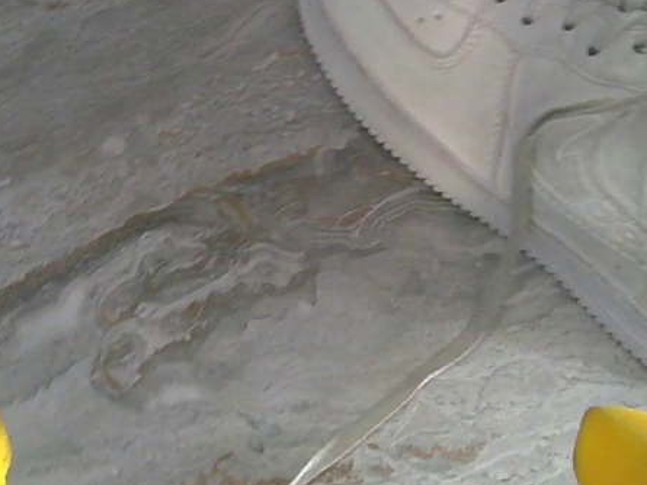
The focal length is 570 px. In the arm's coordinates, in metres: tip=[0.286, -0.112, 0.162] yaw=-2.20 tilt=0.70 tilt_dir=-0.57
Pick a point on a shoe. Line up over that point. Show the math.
Shoe: pixel (554, 92)
Going straight down, the gripper lands at: (306, 400)
Gap right in the image ≈ 0.086 m
Gap up in the image ≈ 0.102 m
Image right, in the arm's axes = (cos(yaw), sin(yaw)) = (cos(-2.20), sin(-2.20)) = (-0.589, -0.808)
Image up, in the arm's axes = (-sin(yaw), cos(yaw)) = (0.808, -0.589)
Move = gap right · image right + gap up · image up = 0.086 · (-0.589, -0.808) + 0.102 · (0.808, -0.589) = (0.032, -0.130) m
Target = tip + move = (0.286, -0.112) + (0.032, -0.130) = (0.318, -0.242) m
Length of the move = √(0.032² + (-0.130)²) = 0.134 m
Lined up before the move (within 0.02 m)? 0.134 ≥ 0.02, so no
